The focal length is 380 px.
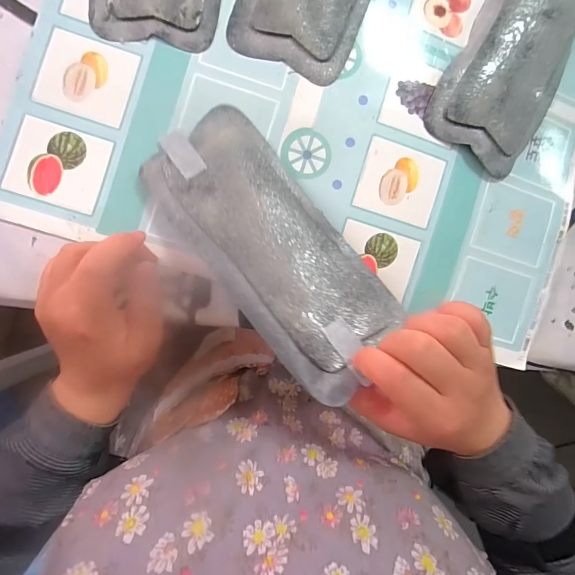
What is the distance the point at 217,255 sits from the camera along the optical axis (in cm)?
27.6

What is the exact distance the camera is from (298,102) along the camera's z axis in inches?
11.82

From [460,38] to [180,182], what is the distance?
267 mm

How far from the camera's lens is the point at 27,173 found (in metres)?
0.293

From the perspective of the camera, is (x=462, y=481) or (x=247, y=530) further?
(x=462, y=481)

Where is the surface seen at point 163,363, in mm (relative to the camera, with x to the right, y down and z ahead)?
(-148, 90, 468)

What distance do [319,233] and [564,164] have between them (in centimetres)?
25.2

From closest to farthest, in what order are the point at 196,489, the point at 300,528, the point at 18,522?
the point at 300,528, the point at 196,489, the point at 18,522

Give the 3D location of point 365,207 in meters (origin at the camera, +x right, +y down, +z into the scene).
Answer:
(0.066, -0.068, 0.312)

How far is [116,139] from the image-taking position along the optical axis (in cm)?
29.7

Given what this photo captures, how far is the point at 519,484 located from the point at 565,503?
0.185ft

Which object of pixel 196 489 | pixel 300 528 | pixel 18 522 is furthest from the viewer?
pixel 18 522

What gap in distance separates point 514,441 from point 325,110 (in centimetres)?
28.9

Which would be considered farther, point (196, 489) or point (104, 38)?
point (104, 38)

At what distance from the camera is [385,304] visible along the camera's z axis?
0.279m

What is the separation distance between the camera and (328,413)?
1.127ft

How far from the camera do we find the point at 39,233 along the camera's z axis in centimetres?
30.0

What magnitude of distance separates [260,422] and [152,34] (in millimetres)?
319

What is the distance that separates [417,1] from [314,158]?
6.39 inches

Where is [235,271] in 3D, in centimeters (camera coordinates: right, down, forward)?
(-3.7, -1.2, 27.3)

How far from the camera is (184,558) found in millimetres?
221

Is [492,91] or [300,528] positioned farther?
[492,91]

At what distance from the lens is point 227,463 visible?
276mm
